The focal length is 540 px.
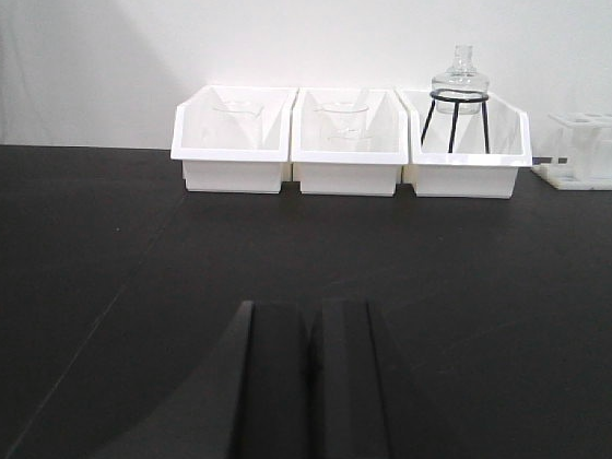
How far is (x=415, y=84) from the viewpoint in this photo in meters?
0.85

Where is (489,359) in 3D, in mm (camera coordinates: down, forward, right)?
(97, 410, 137)

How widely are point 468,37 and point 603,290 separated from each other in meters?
0.47

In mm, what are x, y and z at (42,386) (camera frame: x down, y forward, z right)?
(107, 377, -180)

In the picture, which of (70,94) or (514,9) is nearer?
(514,9)

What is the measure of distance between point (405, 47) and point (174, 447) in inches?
32.73

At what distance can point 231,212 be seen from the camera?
0.66m

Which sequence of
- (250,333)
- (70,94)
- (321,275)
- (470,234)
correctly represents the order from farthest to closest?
(70,94)
(470,234)
(321,275)
(250,333)

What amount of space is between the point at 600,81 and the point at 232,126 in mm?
583

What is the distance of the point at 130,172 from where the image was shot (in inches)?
31.17

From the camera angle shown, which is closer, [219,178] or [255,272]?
[255,272]

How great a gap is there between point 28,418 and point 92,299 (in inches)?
5.43

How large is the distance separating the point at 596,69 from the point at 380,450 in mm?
921

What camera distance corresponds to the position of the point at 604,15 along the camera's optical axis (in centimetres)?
79.8

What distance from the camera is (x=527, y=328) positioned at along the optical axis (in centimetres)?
44.6

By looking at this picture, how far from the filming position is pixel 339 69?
0.84 metres

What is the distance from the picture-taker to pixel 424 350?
41.9 cm

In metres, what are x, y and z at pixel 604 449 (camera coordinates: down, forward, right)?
(0.133, 0.333, 0.181)

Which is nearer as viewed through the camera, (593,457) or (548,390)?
(593,457)

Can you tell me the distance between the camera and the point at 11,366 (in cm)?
39.5

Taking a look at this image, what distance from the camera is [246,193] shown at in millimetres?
717

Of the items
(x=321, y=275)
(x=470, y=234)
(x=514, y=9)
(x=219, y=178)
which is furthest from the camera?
(x=514, y=9)

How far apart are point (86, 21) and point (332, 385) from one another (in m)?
0.88
